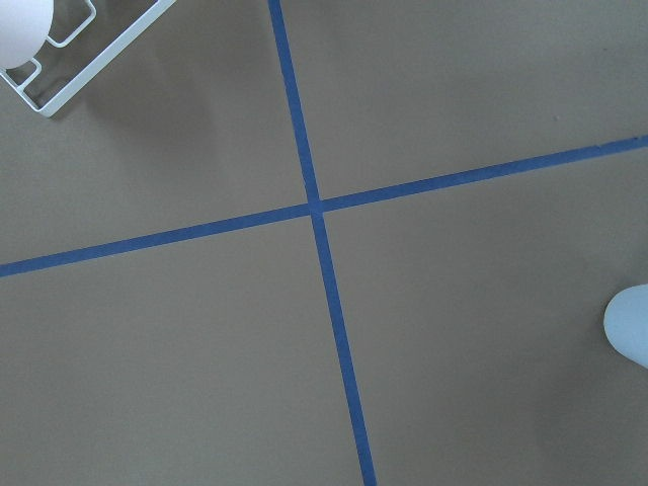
From the lens, point <94, 187> is about 38.6 cm away.
From the look of it, point <17, 334> is 38.1 cm from the camera.
Seen from the camera, point <336, 353> lies at a depth of 37.4 cm.
Relative to the camera, point <293, 295> sits at a depth of 37.7 cm.
Looking through the camera, point <257, 264> is about 37.9 cm away.
Looking through the camera, point <71, 124> is about 38.9 cm away.
Point <293, 295> and point <94, 187> are 18.5 cm apart.
